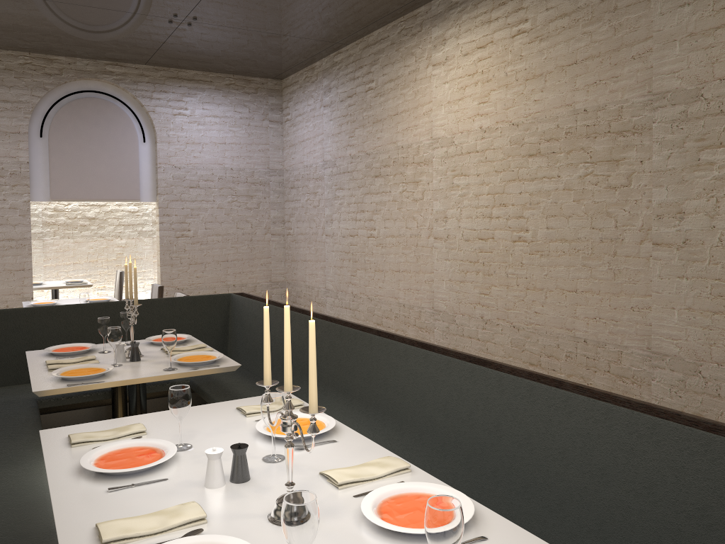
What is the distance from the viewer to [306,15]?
6.86 m

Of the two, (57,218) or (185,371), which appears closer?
(185,371)

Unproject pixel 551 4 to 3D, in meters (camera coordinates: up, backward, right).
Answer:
(1.95, -5.07, 1.52)

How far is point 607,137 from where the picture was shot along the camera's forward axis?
463 centimetres

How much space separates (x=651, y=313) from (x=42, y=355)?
4.10m

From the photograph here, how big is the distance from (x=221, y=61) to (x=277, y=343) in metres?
5.58

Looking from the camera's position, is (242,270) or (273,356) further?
(242,270)

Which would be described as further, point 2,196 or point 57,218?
point 57,218

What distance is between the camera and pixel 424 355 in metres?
2.91

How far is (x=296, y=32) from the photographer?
7.44 m

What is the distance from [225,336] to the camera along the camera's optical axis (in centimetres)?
535

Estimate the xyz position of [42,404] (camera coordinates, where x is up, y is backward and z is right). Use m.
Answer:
(-1.07, -4.21, -2.15)

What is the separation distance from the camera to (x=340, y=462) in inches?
86.0

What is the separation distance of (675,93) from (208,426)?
3.59m

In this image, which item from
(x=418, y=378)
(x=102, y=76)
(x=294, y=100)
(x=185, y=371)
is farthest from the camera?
(x=294, y=100)

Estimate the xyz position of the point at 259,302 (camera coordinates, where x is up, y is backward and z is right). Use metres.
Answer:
(-0.43, -4.79, -0.79)

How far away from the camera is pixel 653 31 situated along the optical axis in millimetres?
4281

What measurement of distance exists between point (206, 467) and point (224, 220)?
300 inches

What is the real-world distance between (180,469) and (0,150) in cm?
740

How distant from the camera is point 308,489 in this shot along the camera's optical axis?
197 centimetres

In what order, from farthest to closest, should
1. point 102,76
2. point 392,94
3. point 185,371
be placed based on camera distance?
point 102,76
point 392,94
point 185,371

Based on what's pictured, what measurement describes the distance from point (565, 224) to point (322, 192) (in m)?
4.41

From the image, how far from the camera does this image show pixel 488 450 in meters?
2.50
